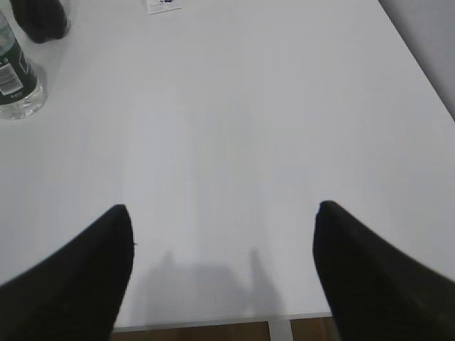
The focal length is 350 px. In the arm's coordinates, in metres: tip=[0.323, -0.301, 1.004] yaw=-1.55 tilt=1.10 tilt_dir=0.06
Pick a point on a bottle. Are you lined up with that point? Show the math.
Bottle: pixel (23, 97)
Spot straight below the gripper: (238, 338)
Error right in the image ≈ -0.204 m
Error up in the image ≈ 0.210 m
Image right, in the arm's axes = (cos(yaw), sin(yaw)) = (cos(-1.55), sin(-1.55)) = (0.021, -1.000)
Image up, in the arm's axes = (-sin(yaw), cos(yaw)) = (1.000, 0.021)
Move = error right × image right + error up × image up = -0.204 × (0.021, -1.000) + 0.210 × (1.000, 0.021) = (0.206, 0.208) m
New position = tip + move = (0.323, -0.301) + (0.206, 0.208) = (0.529, -0.093) m
Distance to move = √(0.206² + 0.208²) = 0.293 m
Lined up (within 0.02 m)? 0.293 ≥ 0.02, so no
